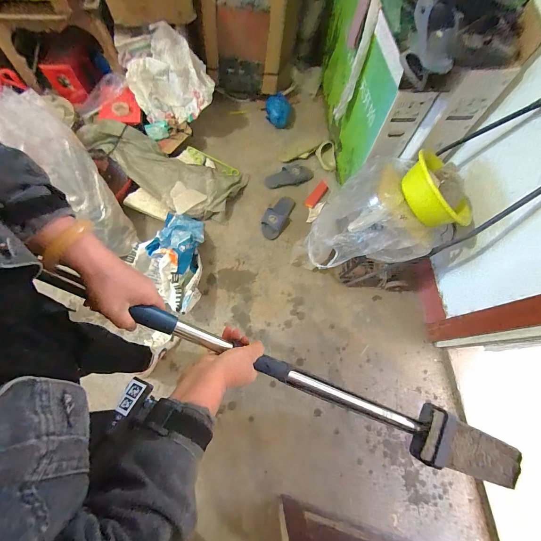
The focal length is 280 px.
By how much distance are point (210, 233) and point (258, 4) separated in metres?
1.225

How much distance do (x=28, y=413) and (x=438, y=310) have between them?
1464mm

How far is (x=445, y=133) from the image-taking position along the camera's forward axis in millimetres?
1007

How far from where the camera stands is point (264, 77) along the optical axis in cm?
168.0

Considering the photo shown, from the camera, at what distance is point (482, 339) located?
3.454 feet

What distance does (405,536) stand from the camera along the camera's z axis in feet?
3.696

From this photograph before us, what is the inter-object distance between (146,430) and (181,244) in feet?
3.253

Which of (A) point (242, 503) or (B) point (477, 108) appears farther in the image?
(A) point (242, 503)

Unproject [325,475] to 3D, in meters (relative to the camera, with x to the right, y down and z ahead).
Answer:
(0.226, 0.844, 1.142)

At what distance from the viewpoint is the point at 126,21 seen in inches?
59.32

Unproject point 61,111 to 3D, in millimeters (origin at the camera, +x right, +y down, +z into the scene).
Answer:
(-1063, -809, 1417)

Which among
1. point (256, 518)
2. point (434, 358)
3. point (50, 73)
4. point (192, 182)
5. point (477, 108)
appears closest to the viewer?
point (477, 108)

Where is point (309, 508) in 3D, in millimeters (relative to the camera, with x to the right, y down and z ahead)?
(153, 937, 1095)

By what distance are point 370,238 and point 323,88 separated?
1.299 metres

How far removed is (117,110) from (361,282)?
5.352 feet

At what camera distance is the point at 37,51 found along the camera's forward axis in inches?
63.43

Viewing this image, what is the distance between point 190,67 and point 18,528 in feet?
5.910

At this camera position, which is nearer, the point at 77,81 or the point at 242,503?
the point at 242,503

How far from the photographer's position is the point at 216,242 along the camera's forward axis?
149.3 cm

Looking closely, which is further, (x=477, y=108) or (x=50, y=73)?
(x=50, y=73)

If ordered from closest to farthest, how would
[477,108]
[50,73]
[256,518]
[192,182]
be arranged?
[477,108]
[256,518]
[192,182]
[50,73]

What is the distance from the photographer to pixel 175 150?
1624mm

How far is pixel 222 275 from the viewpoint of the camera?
1.431 m
